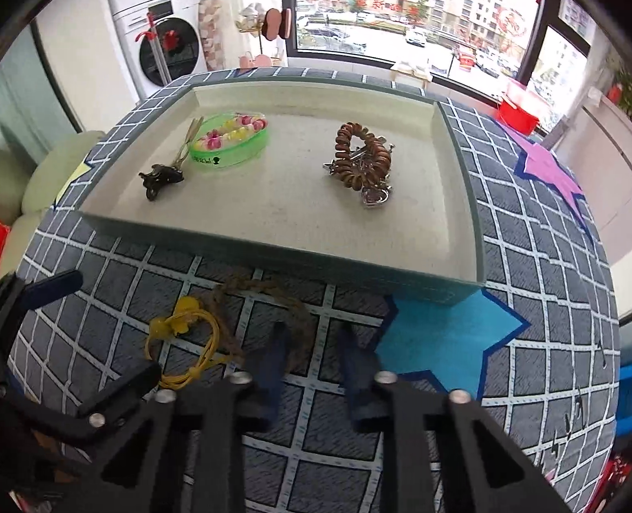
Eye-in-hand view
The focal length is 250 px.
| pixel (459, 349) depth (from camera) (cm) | 12.3 |
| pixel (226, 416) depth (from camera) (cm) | 5.8 |
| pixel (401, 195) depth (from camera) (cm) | 17.5 |
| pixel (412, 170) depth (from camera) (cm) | 19.1 |
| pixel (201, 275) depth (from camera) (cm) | 14.4 |
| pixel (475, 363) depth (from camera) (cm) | 11.8 |
